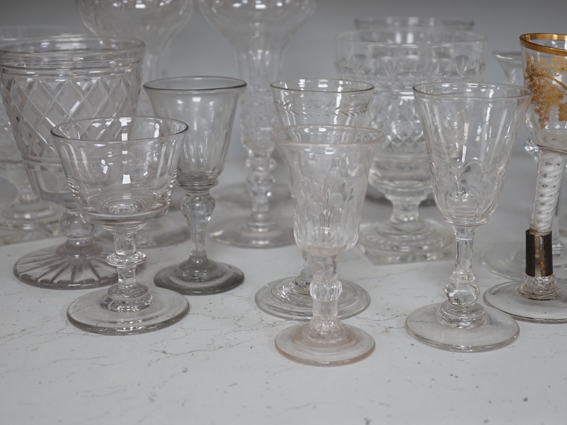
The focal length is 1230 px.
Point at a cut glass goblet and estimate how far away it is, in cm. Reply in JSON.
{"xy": [122, 207], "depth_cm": 61.1}
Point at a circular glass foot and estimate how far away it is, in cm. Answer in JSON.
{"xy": [563, 262], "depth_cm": 70.9}
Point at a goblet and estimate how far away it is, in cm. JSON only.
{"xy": [556, 137], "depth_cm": 62.0}
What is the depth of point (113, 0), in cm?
75.0
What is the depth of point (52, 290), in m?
0.677
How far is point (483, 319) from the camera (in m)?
0.620
